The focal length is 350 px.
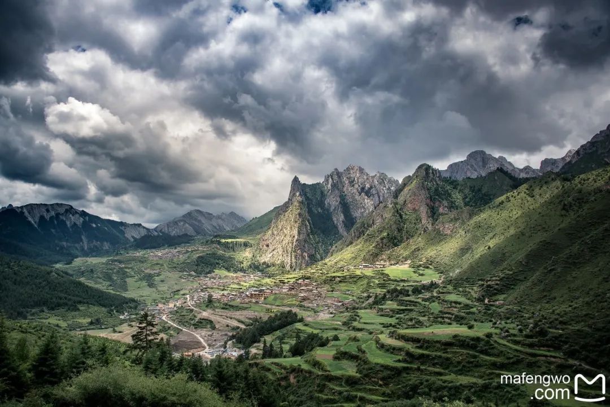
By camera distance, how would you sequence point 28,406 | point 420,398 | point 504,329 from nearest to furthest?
point 28,406 → point 420,398 → point 504,329

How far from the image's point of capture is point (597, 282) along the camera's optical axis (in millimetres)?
73062

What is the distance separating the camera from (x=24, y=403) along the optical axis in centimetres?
4131

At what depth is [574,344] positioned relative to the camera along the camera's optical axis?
58625mm

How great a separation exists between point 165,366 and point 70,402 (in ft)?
67.2

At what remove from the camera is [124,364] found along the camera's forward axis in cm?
6500

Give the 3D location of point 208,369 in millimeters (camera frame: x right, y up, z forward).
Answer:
(-18361, -31476, 66938)

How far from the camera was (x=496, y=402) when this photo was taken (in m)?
51.1

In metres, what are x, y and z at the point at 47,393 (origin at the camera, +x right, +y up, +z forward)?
(-34.13, -25.25, 46.84)

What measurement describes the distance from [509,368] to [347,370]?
2914cm

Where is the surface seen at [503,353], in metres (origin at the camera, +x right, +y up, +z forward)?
(34.19, -25.87, 60.81)

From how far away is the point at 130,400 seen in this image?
152ft

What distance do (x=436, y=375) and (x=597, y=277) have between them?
144 feet

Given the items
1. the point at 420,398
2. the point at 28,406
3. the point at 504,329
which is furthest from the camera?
the point at 504,329

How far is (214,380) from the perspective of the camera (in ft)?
210

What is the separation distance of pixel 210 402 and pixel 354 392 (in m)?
27.0

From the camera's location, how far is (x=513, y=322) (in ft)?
246

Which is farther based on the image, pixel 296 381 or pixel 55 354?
pixel 296 381

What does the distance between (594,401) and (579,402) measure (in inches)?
67.0

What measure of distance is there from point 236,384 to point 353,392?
21.3 metres

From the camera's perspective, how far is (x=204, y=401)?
165ft

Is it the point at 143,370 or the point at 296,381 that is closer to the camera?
the point at 143,370

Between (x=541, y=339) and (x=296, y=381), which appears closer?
(x=541, y=339)
